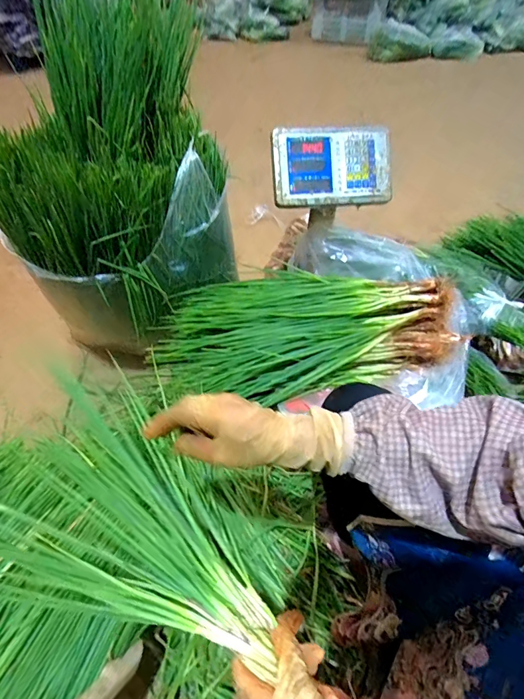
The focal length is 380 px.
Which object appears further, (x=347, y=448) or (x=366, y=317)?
(x=366, y=317)

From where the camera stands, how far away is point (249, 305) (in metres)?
0.768

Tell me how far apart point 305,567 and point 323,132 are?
802 mm

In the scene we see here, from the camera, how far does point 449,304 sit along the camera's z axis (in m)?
0.786

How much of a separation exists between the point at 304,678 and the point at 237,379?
0.440 metres

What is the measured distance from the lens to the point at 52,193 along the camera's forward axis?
0.603m

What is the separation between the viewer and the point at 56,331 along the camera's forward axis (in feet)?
3.642

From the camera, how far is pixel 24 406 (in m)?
0.988

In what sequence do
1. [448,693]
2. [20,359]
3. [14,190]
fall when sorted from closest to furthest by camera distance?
1. [448,693]
2. [14,190]
3. [20,359]

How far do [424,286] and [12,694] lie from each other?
879mm

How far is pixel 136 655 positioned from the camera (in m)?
0.492

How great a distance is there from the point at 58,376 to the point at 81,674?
2.369 ft

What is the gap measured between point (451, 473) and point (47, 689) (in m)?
0.559

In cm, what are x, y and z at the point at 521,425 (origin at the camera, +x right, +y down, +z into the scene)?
(21.4, 6.3, 31.4)

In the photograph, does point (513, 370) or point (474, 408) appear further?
point (513, 370)

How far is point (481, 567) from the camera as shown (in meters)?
0.391

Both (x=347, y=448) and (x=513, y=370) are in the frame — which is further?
(x=513, y=370)

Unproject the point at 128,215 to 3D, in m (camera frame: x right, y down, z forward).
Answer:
(-0.229, -0.229, 0.654)

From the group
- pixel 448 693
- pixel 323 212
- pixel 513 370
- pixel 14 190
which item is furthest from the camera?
pixel 513 370

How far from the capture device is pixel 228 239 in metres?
0.875

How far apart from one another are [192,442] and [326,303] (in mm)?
452

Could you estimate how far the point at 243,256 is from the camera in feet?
5.567

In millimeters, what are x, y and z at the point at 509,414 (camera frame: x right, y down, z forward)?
(209, 55, 323)
